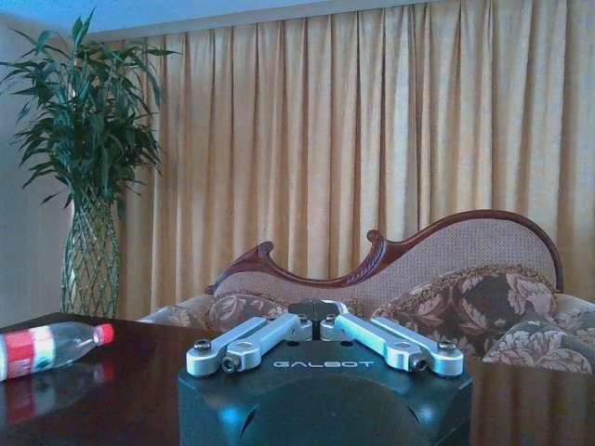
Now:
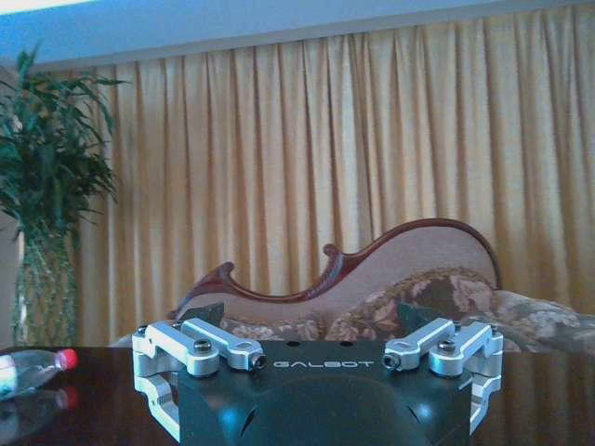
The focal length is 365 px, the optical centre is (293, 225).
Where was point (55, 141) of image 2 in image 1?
[105, 111]
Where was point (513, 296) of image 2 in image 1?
[578, 302]
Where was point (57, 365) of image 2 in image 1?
[94, 339]
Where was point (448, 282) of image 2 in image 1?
[503, 281]
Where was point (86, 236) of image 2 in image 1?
[132, 206]
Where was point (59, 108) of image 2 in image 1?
[111, 78]
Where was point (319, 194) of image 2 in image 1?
[365, 177]
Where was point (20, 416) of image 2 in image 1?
[57, 389]
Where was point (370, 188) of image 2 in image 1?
[420, 173]
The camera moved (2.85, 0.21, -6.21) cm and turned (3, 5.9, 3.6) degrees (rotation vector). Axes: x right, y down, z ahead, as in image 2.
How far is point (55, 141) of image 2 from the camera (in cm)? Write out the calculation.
Match in image 1: (105, 111)
Lens distortion: small
Corrected for the turn = (105, 111) rotated by (-3, -5.9, -3.6) degrees = (51, 139)
Shift in x = 51 - 55 = -4 px, too small to triangulate
Depth ≈ 192.0 cm
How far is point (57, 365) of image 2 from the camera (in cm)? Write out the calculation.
Match in image 1: (94, 339)
Lens distortion: small
Corrected for the turn = (94, 339) rotated by (-3, -5.9, -3.6) degrees = (47, 383)
Shift in y = 383 - 365 = 18 px
Pixels from centre = 383 - 225 = 158 px
Depth = (focal length · move down - pixels from centre · move ahead) / shift = (365 · 0.21 - 158 · (-6.21)) / 18 = (76.65 - (-981.18)) / 18 = 1057.83 / 18 = 58.8 cm
